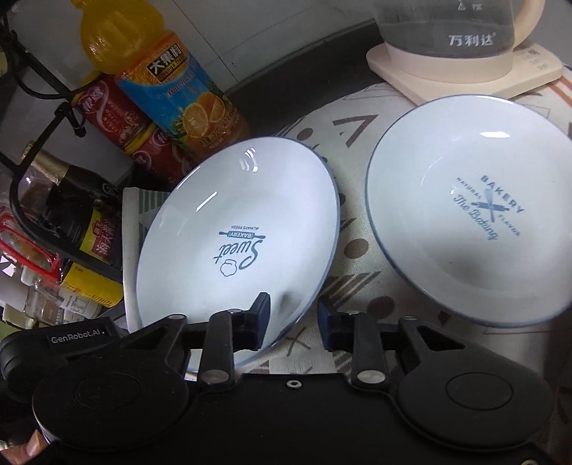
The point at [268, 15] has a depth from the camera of 0.240 m.
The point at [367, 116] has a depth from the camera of 0.229 m.
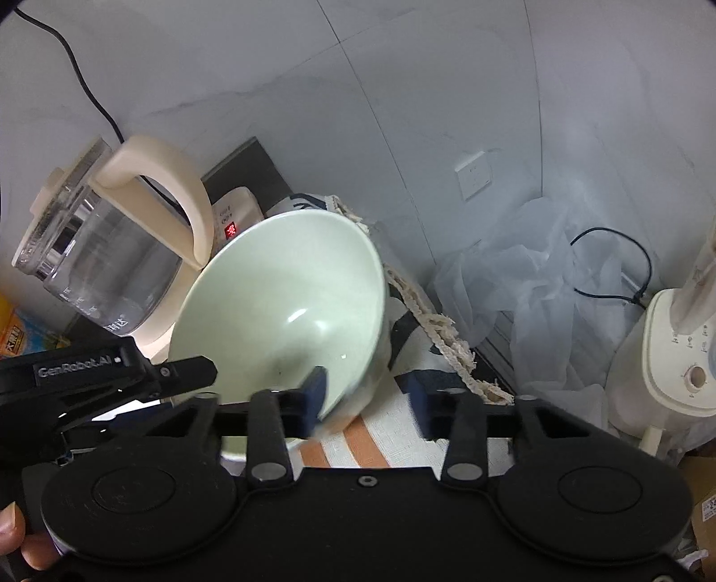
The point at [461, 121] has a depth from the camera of 0.531 m.
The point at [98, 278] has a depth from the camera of 0.210 m.
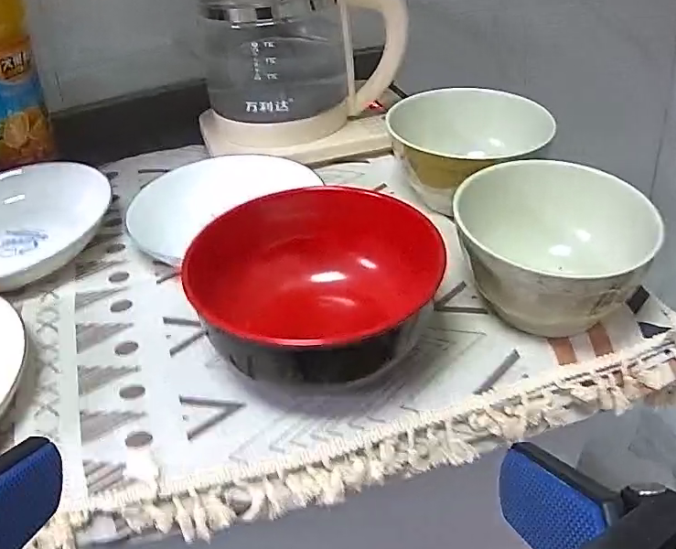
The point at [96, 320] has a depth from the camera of 0.497 m.
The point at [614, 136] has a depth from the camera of 1.085 m.
